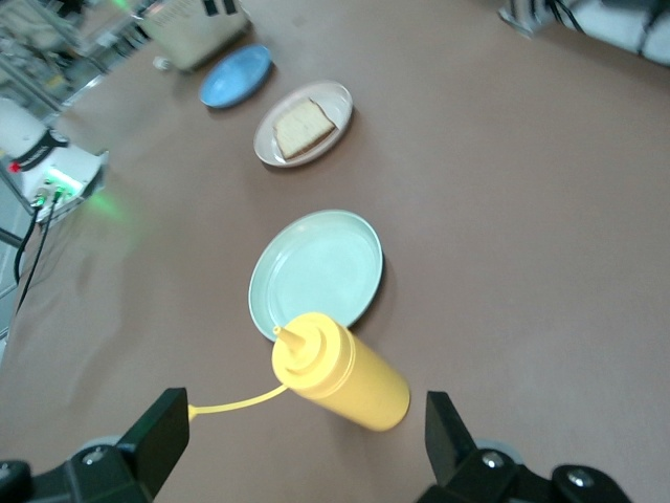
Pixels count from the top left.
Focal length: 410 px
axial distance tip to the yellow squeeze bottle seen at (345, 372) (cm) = 13.3
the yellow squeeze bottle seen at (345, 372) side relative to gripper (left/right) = right
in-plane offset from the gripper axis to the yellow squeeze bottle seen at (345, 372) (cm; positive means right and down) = 1.8, 4.4
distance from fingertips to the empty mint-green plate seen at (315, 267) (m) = 0.397
